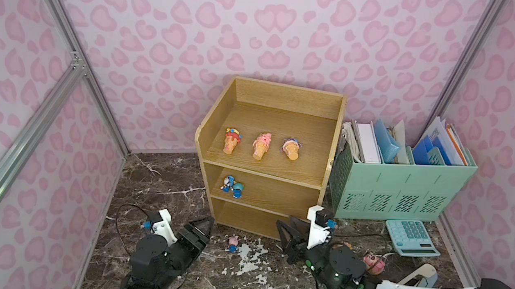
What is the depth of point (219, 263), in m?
0.94
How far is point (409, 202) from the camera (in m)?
0.94
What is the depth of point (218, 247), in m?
0.97
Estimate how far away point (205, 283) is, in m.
0.89
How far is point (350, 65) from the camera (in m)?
1.01
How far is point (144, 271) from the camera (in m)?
0.56
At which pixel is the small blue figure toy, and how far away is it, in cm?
(228, 181), 88.4 cm
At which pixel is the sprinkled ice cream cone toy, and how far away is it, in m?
(233, 137), 0.772 m
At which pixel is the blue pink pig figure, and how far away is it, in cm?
(233, 240), 95.5 cm
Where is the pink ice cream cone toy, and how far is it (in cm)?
(260, 145), 75.7 cm
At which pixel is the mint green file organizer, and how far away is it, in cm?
(360, 190), 90.9 cm
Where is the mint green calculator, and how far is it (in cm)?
(412, 238), 96.1 cm
